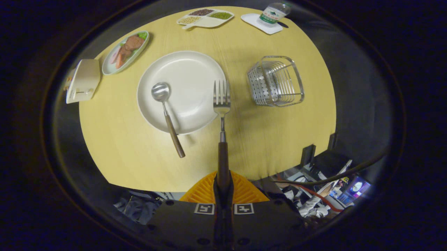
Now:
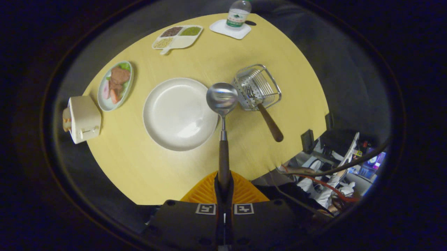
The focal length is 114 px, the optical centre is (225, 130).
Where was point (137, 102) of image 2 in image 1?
[139, 70]
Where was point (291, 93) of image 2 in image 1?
[306, 100]
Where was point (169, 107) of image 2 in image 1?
[171, 80]
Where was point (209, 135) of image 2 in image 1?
[205, 122]
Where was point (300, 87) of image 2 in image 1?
[317, 97]
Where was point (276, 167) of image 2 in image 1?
[268, 175]
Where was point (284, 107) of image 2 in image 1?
[295, 113]
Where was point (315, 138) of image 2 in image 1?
[315, 155]
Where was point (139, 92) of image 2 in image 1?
[145, 61]
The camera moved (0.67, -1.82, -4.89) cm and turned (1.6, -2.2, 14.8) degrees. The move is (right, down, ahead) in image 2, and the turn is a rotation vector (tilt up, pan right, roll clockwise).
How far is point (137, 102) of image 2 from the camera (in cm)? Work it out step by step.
In image 1: (139, 70)
Lens distortion: too large to triangulate
Estimated depth ≈ 26.4 cm
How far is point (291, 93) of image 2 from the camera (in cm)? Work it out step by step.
In image 1: (306, 100)
Lens distortion: too large to triangulate
Estimated depth ≈ 32.6 cm
